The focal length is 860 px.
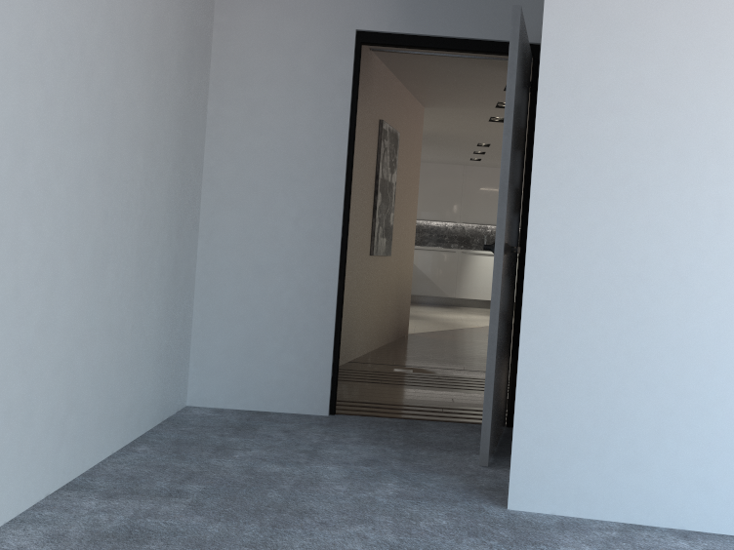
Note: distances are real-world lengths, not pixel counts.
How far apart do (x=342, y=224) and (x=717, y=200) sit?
219 cm

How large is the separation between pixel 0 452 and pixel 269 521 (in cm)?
85

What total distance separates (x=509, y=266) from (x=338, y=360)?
1135 millimetres

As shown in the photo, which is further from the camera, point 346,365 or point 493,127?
point 493,127

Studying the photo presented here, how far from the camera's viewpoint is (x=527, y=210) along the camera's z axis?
461cm

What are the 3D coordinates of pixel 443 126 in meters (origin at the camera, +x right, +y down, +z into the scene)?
(0.96, -1.86, 10.64)

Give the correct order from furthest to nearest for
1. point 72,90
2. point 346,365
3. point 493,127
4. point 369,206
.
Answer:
point 493,127
point 369,206
point 346,365
point 72,90

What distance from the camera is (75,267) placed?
3114 mm

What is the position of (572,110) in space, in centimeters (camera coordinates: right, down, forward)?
(75, -60, 307)

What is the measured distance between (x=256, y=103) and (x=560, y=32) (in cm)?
206

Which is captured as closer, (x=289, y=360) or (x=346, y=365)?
(x=289, y=360)

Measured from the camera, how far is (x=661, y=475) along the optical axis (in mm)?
3023

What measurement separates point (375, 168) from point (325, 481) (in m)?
4.27

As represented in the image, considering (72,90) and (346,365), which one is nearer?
(72,90)

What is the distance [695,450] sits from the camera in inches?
118

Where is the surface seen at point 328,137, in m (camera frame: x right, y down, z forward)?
(-0.20, -0.74, 4.64)

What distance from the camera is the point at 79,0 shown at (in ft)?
9.72

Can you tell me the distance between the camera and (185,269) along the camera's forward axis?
14.8 ft

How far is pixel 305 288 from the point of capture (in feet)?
15.3

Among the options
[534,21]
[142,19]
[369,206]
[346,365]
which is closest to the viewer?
[142,19]

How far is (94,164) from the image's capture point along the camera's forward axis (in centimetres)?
320

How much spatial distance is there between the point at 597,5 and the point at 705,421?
1.55m

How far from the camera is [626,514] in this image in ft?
10.0
